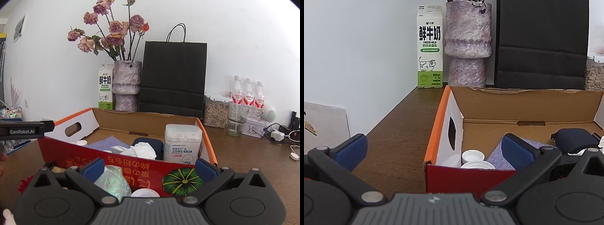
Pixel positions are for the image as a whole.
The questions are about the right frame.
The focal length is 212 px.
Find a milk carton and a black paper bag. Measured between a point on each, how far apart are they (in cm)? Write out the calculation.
Milk carton: pixel (430, 46), depth ≈ 57.3 cm
Black paper bag: pixel (541, 33), depth ≈ 48.2 cm
Gap in the image plane ≈ 28.7 cm
Depth gap = 57.3 - 48.2 = 9.1 cm
Distance = sqrt(gap in the image plane^2 + depth gap^2) = sqrt(28.7^2 + 9.1^2) = 30.1 cm
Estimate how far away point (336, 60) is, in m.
0.77
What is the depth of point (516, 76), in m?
0.52
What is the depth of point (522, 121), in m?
0.37
